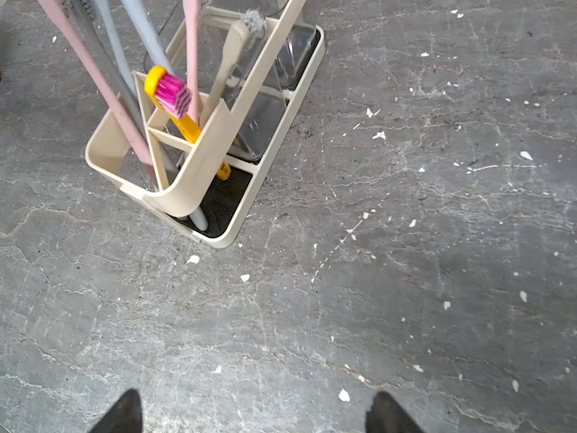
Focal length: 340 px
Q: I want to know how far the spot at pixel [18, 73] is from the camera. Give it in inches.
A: 16.9 inches from the camera.
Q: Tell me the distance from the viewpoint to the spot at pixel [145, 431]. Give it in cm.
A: Its depth is about 26.4 centimeters.
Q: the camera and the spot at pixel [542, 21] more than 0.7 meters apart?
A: No
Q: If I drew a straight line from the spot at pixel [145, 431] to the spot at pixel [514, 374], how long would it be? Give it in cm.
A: They're about 27.2 centimeters apart.
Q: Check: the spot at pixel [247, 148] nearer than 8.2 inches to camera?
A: No
